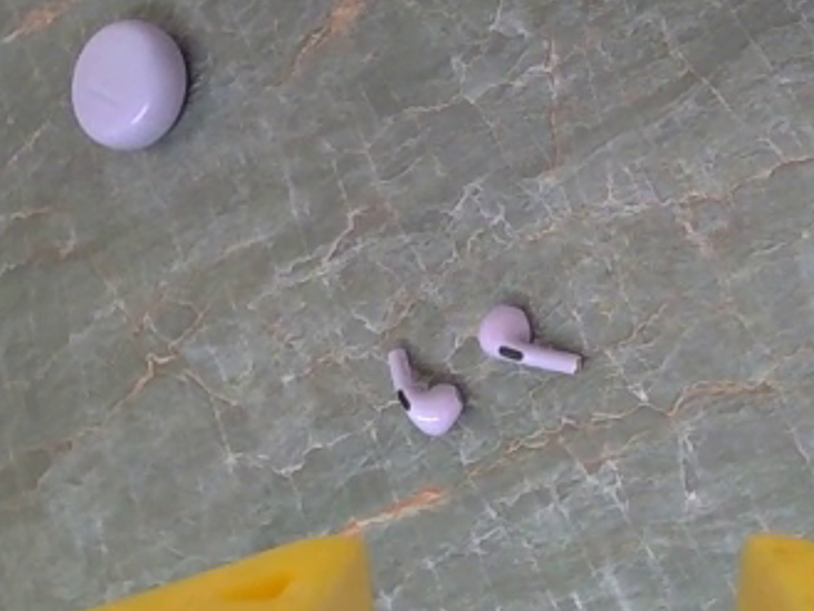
Query: If the photo were rotated 180 degrees, would the round light purple disc be to the left or right of the pink earbud at (503,332)?
Result: Right.
Query: If detections are sorted by top-left-origin y in descending order, which comes first, the round light purple disc or the pink earbud at (503,332)?
Result: The pink earbud.
Query: To set a sponge in the same half of the image as the round light purple disc, should the robot put it in the right or left half?
Result: Left.
Query: For a loop over y counting up from 0 in top-left-origin pixel coordinates, which is reached first, the pink earbud at (503,332) or the round light purple disc?
Result: The round light purple disc.
